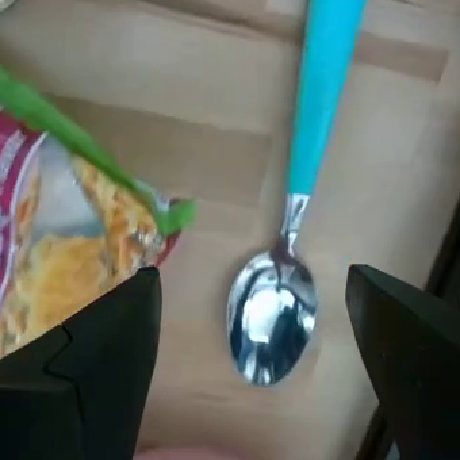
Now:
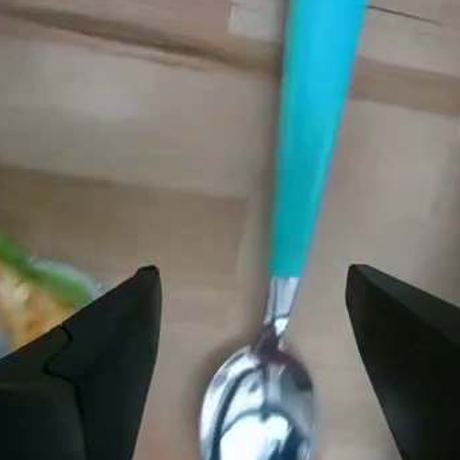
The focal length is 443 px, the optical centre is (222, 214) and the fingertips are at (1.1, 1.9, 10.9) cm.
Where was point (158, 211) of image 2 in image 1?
[206, 143]
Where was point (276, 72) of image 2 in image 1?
[300, 42]
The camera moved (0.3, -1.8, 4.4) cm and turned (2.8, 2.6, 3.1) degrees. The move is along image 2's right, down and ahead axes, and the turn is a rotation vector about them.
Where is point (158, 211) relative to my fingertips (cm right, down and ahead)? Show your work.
Same point in image 1: (206, 143)
Lens distortion: small
Without the rotation = (206, 143) rotated by (-2.8, -2.6, -3.1) degrees = (183, 166)
Shift in y = 166 − 211 = -45 px
Pixels from centre = 166 − 214 = -48 px
Depth = (focal length × move down − pixels from centre × move ahead) / shift = (443 × (-1.8) − (-48) × 4.4) / (-45) = (-797.4 − (-211.2)) / (-45) = -586.2 / (-45) = 13.0 cm
Right of the camera = (x − centre x) × depth / focal length = (158 − 222) × 13.0 / 443 = -1.9 cm
Down from the camera = (y − centre y) × depth / focal length = (211 − 214) × 13.0 / 443 = -0.1 cm
From the fingertips = (right, down, depth) − fingertips = (-1.9, -0.1, 13.0) − (1.1, 1.9, 10.9) = (-3.0, -2.0, 2.1) cm
Is that point where the fingertips would close? no
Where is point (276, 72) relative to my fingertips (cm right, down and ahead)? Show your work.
Same point in image 1: (300, 42)
Lens distortion: small, but the point shifts too little to triangulate reliably
Depth by eye ≈ 11.7 cm
Right of the camera = (x − centre x) × depth / focal length = (276 − 222) × 11.7 / 443 = 1.4 cm
Down from the camera = (y − centre y) × depth / focal length = (72 − 214) × 11.7 / 443 = -3.8 cm
From the fingertips = (right, down, depth) − fingertips = (1.4, -3.8, 11.7) − (1.1, 1.9, 10.9) = (0.3, -5.7, 0.8) cm
Is that point where the fingertips would close? no
